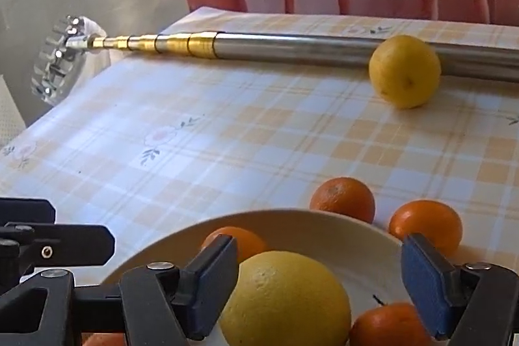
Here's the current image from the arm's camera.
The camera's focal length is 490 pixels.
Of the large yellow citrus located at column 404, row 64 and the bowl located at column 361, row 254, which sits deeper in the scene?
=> large yellow citrus
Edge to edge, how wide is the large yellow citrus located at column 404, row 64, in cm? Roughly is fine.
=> 6
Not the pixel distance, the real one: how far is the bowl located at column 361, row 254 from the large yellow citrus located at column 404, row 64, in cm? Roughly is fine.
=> 16
